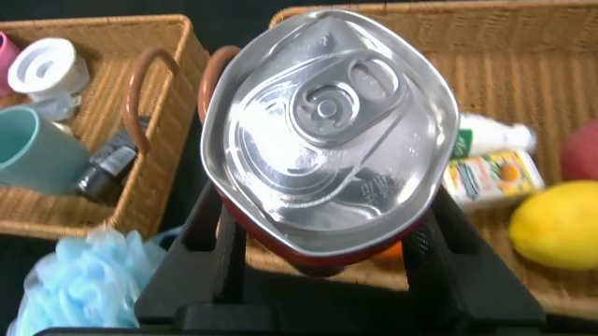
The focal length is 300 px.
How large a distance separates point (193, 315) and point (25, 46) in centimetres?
62.0

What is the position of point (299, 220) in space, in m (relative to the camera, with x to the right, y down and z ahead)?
(0.001, 0.013, 0.082)

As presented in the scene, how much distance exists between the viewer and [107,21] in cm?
41.7

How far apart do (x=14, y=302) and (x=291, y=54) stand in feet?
1.480

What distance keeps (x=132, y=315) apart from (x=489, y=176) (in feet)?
1.050

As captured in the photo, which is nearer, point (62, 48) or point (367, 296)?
point (367, 296)

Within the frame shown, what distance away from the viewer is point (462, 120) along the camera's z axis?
0.285 metres

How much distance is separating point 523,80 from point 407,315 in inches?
11.66

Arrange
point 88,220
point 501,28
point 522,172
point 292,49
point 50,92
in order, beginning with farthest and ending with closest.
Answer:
point 50,92
point 88,220
point 501,28
point 522,172
point 292,49

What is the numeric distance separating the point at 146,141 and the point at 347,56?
11.06 inches

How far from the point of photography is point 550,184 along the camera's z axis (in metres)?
0.295

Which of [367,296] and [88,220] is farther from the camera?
[88,220]

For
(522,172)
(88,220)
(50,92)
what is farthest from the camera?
(50,92)

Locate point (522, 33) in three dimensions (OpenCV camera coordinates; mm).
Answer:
(258, -158, 343)

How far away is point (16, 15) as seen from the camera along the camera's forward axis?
0.576m

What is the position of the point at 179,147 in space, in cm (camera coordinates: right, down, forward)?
(-14.7, -2.9, 38.0)

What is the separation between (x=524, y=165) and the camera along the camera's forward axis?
10.44 inches

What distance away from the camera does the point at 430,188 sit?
83 millimetres

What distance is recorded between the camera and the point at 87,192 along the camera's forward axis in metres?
0.334

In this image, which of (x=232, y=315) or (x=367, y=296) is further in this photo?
(x=367, y=296)

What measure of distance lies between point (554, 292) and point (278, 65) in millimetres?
315

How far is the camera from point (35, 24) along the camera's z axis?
44.2 centimetres

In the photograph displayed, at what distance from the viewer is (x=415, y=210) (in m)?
0.082
